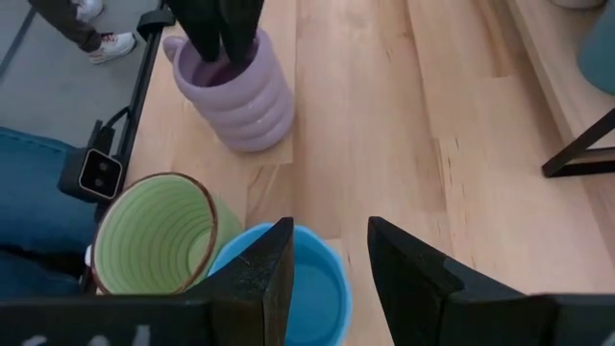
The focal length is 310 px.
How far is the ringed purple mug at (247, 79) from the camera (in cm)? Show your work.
True size: about 8.0 cm
Endpoints: (192, 102), (279, 67)
Apparent size = sqrt((279 - 192)^2 + (102 - 67)^2) = 94 px
Depth = focal length * true size / apparent size = 310 * 8.0 / 94 = 26.4 cm
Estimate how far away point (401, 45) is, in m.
0.354
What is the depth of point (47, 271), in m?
0.483
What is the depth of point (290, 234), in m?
0.091
